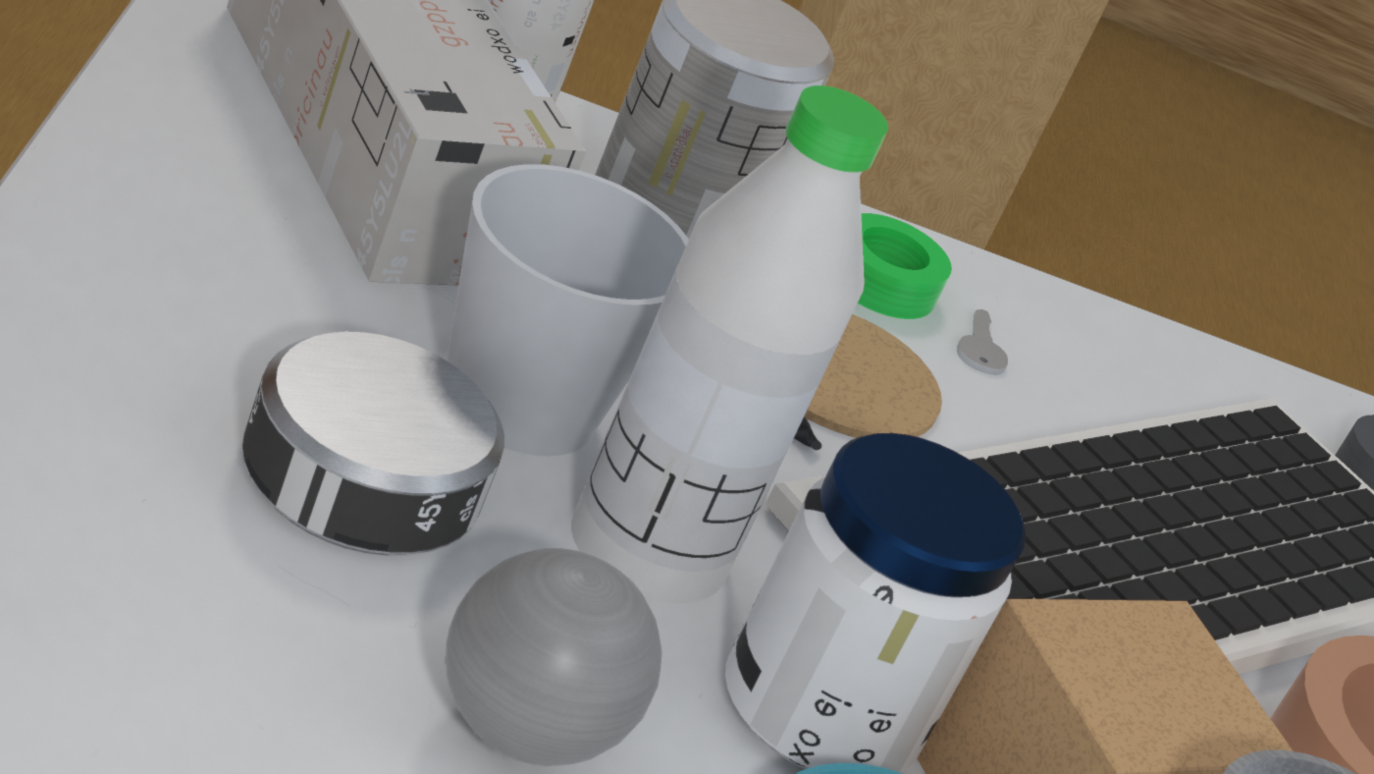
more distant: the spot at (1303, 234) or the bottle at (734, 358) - The spot at (1303, 234)
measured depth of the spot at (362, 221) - 0.960 meters
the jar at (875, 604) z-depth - 0.770 meters
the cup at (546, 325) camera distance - 0.859 meters
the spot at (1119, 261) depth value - 3.126 meters
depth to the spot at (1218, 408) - 1.084 meters
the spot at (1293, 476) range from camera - 1.053 meters
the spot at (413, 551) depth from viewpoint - 0.826 meters
